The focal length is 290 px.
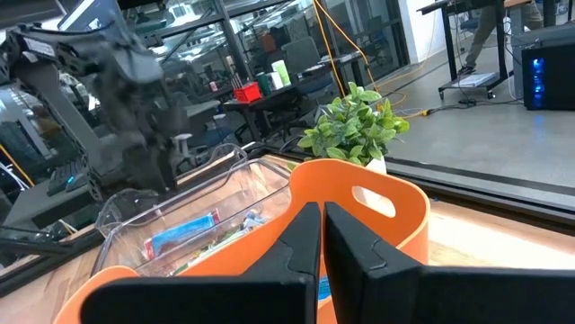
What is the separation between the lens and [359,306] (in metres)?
0.062

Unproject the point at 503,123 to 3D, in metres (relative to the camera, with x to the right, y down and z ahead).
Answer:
(1.743, -0.319, 2.369)

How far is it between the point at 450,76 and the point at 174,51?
3.425 meters

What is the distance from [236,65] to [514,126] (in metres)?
2.840

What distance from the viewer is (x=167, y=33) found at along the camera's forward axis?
3.206m

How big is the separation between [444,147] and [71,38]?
2.497 metres

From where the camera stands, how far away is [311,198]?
0.354m

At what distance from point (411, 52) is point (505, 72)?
70.79 inches

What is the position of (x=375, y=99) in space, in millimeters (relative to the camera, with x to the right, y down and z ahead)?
(111, -83, 382)

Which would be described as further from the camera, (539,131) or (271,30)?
(271,30)

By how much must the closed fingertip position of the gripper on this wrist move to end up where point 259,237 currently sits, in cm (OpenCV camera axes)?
(-4.9, 7.2, 24.7)

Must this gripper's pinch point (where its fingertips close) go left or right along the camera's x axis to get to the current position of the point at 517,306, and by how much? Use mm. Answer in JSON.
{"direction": "right", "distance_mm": 17}

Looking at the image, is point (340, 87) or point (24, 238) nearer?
point (24, 238)

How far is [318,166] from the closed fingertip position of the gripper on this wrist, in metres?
0.230

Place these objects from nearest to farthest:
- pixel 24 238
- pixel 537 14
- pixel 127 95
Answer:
pixel 127 95
pixel 24 238
pixel 537 14

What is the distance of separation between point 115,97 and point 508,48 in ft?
11.310

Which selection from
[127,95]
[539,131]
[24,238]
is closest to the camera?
[127,95]

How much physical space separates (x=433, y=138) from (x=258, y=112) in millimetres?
1563

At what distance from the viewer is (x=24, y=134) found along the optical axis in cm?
247.0

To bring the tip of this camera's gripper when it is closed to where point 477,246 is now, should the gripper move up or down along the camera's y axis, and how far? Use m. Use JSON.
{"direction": "down", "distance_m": 0.072}

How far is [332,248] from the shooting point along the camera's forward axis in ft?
0.268

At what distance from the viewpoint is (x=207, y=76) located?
345.1 cm

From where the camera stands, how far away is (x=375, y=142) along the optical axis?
1.242 ft

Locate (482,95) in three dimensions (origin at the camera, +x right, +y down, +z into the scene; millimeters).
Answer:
(1936, -674, 2918)

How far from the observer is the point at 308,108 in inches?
108.89

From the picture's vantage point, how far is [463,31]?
3736 mm
